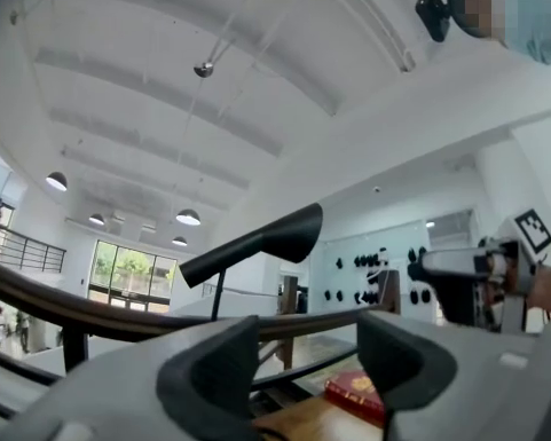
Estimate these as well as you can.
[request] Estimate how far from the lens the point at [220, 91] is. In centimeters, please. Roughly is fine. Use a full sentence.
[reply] The estimated depth of the point at [220, 91] from the camera is 246cm.
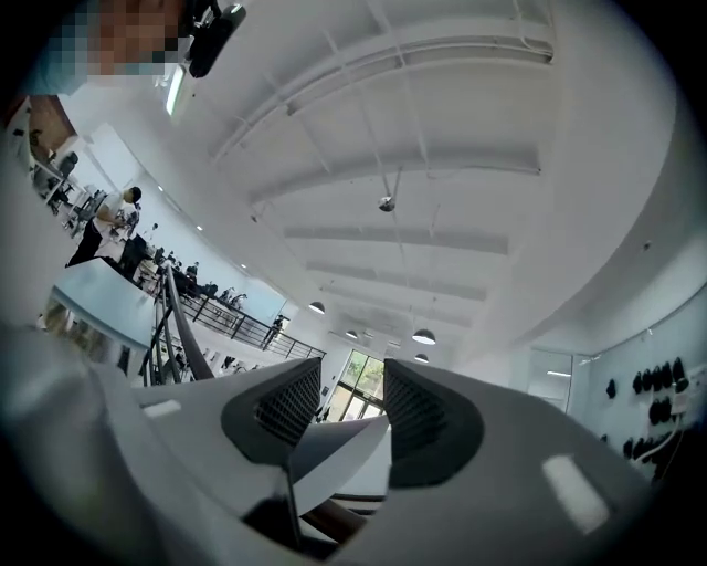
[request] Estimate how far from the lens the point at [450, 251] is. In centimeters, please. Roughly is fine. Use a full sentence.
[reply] The estimated depth of the point at [450, 251] from the camera is 293cm.
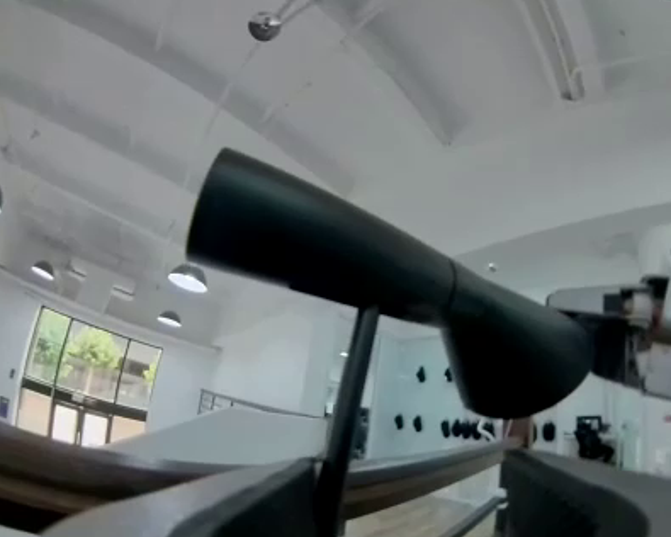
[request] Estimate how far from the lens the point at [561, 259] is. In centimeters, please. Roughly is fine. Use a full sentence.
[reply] The estimated depth of the point at [561, 259] from the camera is 266cm.
